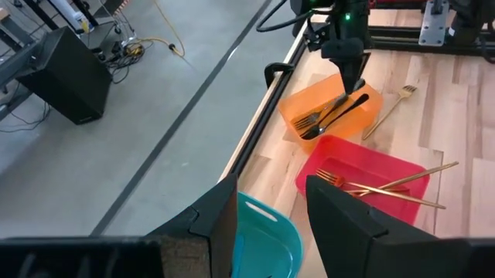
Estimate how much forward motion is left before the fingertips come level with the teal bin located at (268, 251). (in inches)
10.1
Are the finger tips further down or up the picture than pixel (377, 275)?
up
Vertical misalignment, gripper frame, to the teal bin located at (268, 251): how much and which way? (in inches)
11.1 down
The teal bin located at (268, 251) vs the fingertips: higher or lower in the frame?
lower
